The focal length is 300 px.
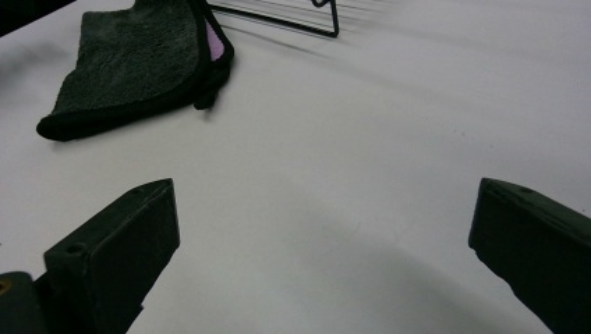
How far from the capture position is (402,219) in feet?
0.48

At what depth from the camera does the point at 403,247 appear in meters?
0.14

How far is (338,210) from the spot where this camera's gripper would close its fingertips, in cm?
4.8

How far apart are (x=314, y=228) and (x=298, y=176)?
35mm

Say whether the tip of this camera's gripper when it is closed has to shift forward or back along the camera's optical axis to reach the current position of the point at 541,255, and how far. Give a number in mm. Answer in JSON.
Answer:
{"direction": "back", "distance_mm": 44}

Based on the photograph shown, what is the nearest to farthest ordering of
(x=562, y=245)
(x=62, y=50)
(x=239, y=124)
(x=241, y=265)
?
(x=562, y=245), (x=241, y=265), (x=239, y=124), (x=62, y=50)

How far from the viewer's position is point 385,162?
0.553 feet

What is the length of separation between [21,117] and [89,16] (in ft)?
0.47

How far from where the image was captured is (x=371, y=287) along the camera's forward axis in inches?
5.11

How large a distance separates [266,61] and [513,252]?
22.7 centimetres

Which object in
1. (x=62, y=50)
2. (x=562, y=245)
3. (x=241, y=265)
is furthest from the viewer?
(x=62, y=50)

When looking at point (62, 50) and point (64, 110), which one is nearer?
point (64, 110)

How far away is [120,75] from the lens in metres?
0.26

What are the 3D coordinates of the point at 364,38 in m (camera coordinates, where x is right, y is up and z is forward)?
(0.058, 0.107, 0.248)

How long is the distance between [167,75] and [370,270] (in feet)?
0.69

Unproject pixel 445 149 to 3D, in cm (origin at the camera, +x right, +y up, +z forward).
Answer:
(8.3, 1.0, 16.5)

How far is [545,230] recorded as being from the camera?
66 mm

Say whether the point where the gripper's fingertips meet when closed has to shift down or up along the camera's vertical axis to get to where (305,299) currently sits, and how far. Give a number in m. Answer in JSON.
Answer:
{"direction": "down", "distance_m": 0.050}

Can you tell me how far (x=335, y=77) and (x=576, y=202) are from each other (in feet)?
0.51

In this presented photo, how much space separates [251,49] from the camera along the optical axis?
0.28 m

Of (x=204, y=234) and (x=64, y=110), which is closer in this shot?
(x=204, y=234)

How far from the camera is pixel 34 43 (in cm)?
40.7

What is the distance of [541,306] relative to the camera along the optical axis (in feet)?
0.23

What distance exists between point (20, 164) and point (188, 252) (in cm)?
18.9

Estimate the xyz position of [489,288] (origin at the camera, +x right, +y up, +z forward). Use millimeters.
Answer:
(78, -49, 120)

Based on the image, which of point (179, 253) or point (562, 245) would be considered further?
point (179, 253)

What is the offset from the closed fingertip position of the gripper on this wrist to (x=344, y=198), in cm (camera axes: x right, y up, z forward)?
(1.8, -0.8, 4.8)
